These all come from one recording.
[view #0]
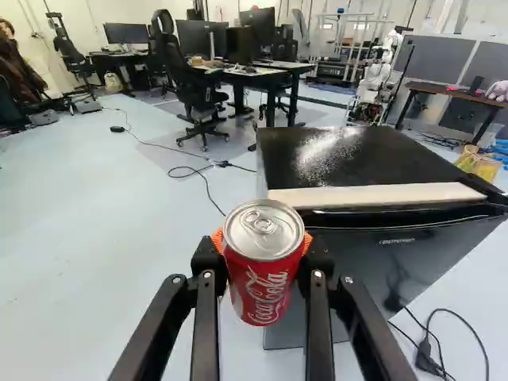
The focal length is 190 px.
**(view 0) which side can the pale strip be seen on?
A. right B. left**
A.

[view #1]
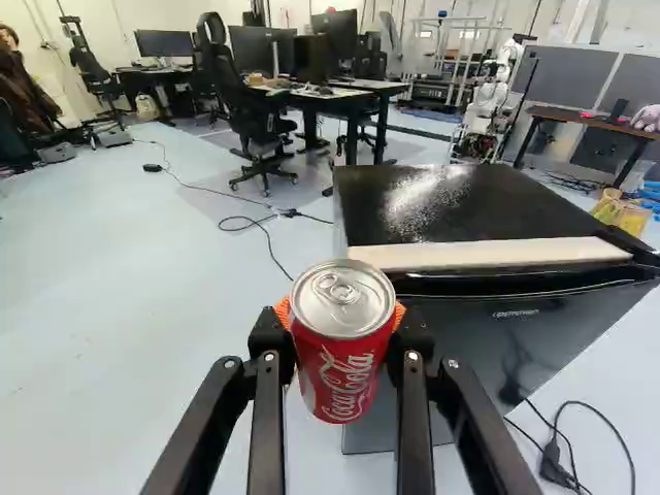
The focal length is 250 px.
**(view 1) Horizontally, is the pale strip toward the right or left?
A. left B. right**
B.

